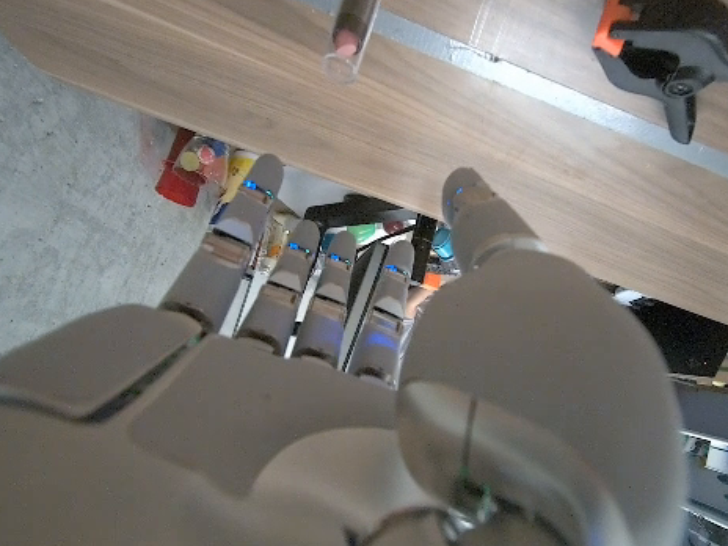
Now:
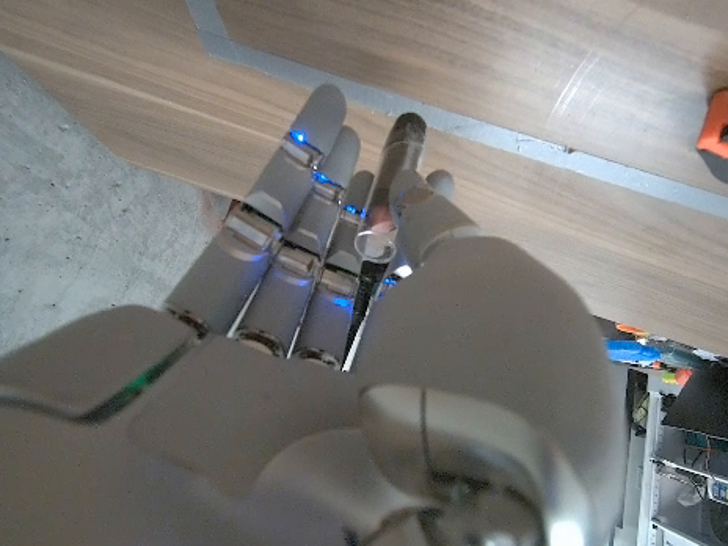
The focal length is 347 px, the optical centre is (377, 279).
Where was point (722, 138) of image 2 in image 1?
[610, 34]
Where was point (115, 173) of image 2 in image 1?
[35, 88]
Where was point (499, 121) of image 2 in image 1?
[433, 24]
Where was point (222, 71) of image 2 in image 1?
out of view
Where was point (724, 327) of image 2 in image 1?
[628, 255]
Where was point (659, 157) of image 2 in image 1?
[569, 67]
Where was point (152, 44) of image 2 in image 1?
out of view
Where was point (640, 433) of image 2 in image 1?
hidden
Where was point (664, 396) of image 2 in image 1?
hidden
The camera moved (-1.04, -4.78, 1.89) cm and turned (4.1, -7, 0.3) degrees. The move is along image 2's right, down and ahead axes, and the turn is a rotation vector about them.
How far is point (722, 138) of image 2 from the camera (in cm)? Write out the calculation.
In image 1: (610, 34)
Lens distortion: small, but non-square pixels can throw off triangulation
Depth: about 15.2 cm
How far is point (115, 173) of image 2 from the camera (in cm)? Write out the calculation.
In image 1: (35, 88)
Lens distortion: small, but non-square pixels can throw off triangulation
Depth: about 46.3 cm
